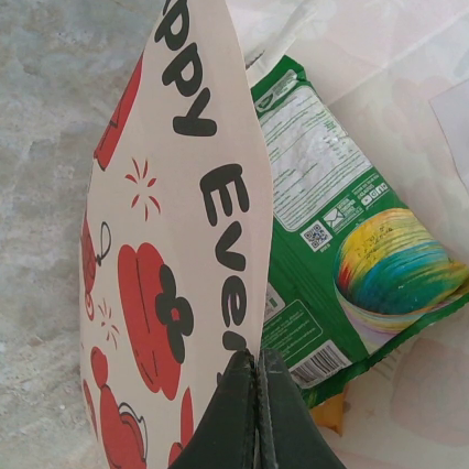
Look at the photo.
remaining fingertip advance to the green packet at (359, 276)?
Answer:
0.103 m.
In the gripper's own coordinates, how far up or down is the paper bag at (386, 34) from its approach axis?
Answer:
Up by 0.061 m.
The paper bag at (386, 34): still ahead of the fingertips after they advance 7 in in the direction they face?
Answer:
No.
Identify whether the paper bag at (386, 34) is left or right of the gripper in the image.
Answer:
Right.
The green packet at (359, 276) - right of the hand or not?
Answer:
Yes.
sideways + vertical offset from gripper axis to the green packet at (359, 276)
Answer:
Right by 0.051 m; down by 0.045 m.
